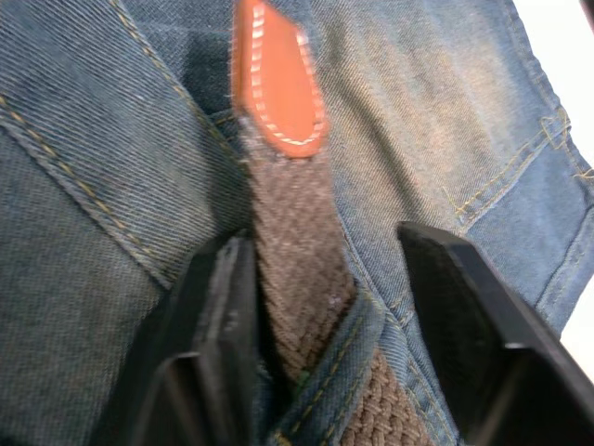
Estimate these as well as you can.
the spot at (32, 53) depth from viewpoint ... 8 cm
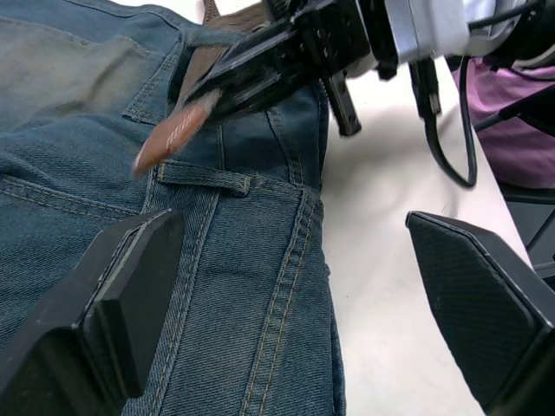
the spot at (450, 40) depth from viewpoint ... 16 cm
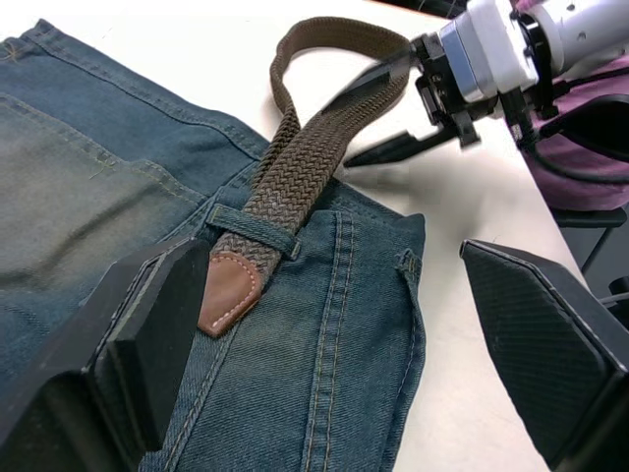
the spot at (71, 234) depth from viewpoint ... 21 cm
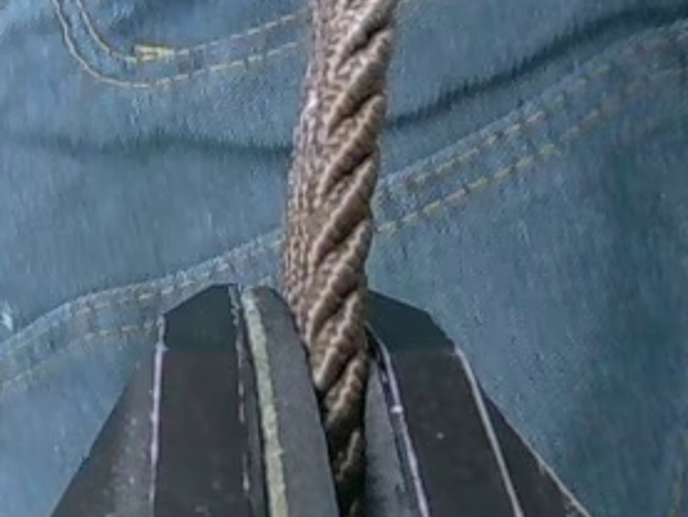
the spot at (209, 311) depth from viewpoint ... 8 cm
